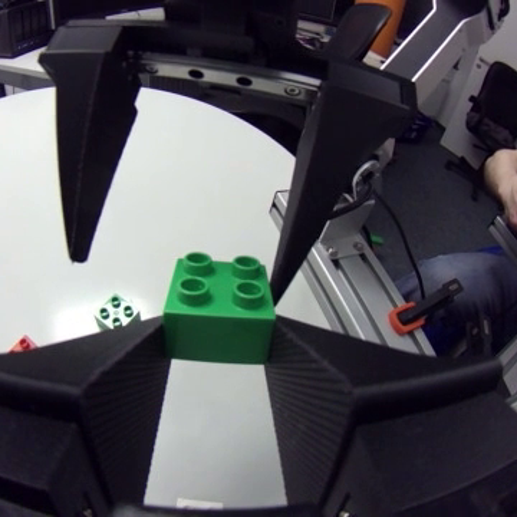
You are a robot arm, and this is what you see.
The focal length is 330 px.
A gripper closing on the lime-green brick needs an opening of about 3 centimeters.
